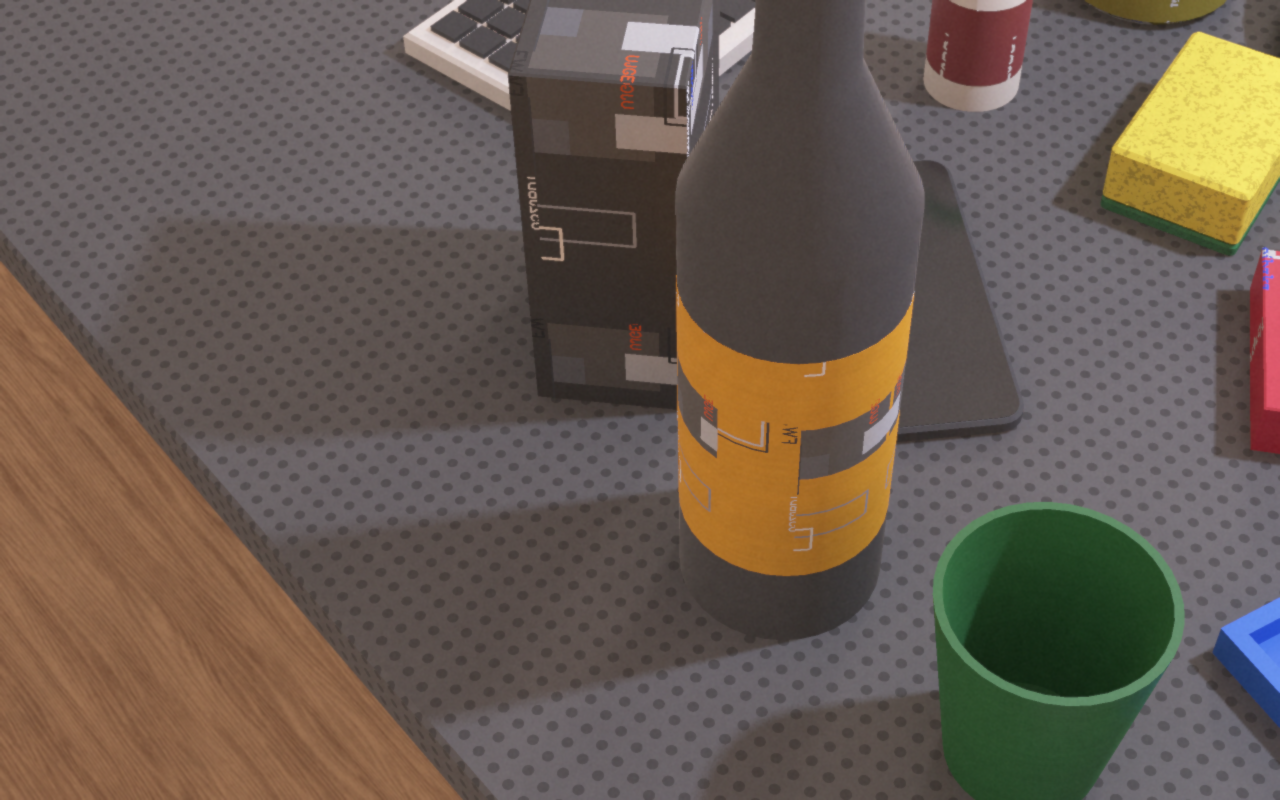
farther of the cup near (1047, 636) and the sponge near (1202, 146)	The sponge
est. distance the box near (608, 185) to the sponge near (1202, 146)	28.7 centimeters
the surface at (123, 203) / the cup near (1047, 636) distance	45.8 centimeters
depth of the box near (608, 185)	68.4 centimeters
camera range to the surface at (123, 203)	86.1 centimeters
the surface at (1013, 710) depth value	58.5 centimeters
